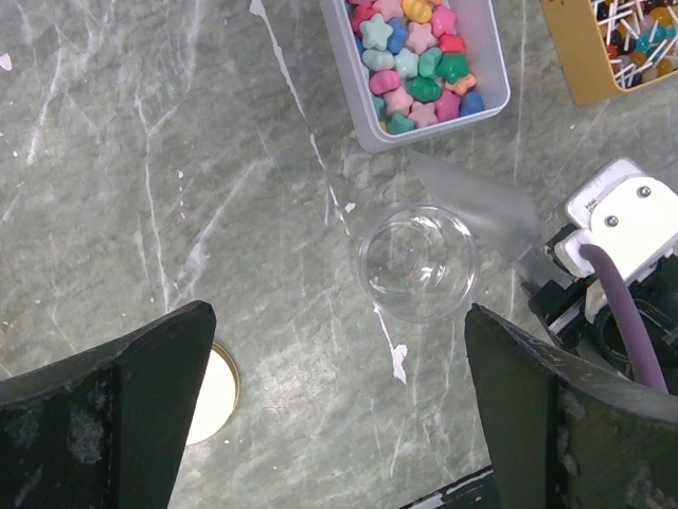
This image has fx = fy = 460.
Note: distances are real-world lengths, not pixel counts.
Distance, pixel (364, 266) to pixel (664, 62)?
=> About 0.300 m.
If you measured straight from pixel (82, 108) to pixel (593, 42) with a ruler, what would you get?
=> About 0.374 m.
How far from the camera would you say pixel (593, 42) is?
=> About 0.330 m.
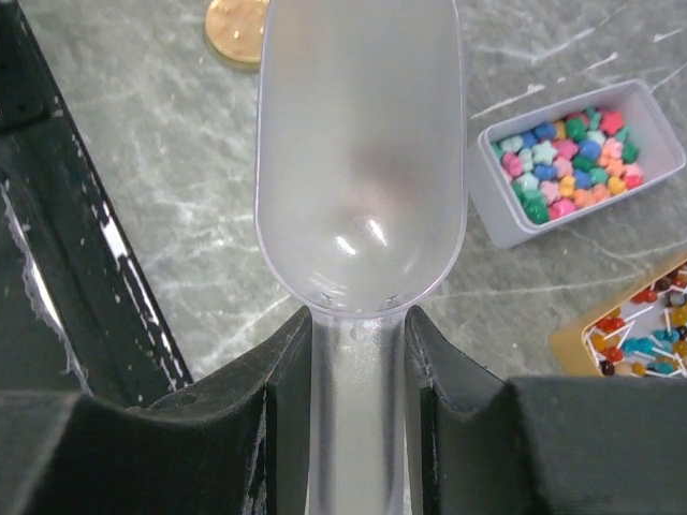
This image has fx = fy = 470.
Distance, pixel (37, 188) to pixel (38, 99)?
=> About 0.074 m.
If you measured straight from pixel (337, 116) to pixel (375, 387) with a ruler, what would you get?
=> About 0.076 m.
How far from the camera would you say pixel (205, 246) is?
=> About 0.393 m.
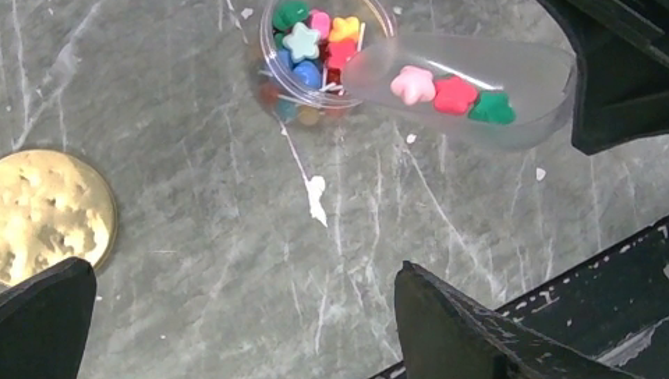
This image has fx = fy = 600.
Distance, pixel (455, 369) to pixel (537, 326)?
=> About 0.366 m.
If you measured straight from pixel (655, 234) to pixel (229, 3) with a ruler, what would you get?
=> About 0.368 m.
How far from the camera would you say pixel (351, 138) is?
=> About 0.416 m.
